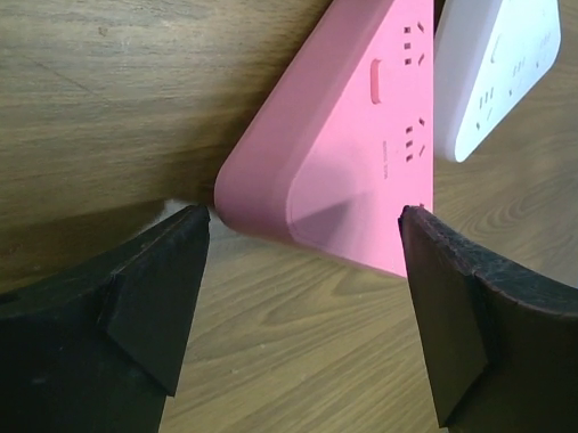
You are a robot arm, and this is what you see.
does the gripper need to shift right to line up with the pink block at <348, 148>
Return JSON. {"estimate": true}
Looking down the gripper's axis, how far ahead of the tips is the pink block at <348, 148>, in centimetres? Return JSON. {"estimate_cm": 2.0}
